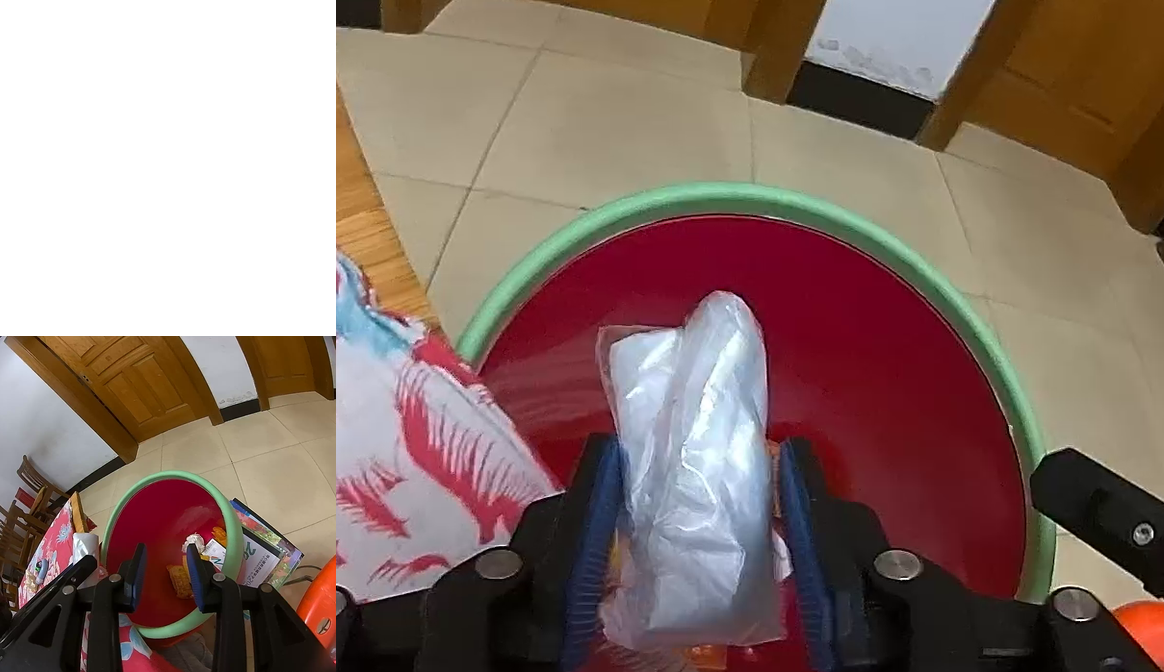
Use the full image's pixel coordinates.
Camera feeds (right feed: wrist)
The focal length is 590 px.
Q1. Is the spot at (632, 156) nearer to the camera than the spot at (599, 16), or the other way round?
A1. the spot at (632, 156)

Q2. is the spot at (397, 104) behind the spot at (835, 53) depth-wise
A2. no

Q3. Estimate how far from the lens the spot at (849, 550) is. Give it in centimetres. No need to be exact. Say it as you would aloud.
A3. nine centimetres

Q4. Find which of the spot at (852, 163) and the spot at (423, 256) lies farther from the camera.
A4. the spot at (852, 163)

